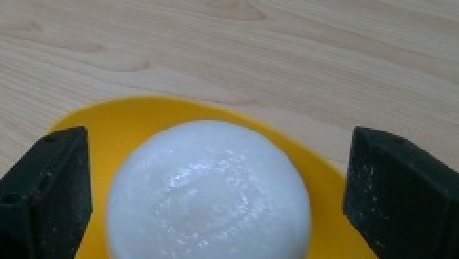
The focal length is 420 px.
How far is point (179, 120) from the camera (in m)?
0.16
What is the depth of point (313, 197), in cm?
14.2
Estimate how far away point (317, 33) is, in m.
0.24
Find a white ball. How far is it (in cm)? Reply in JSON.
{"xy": [210, 216], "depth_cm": 12.4}
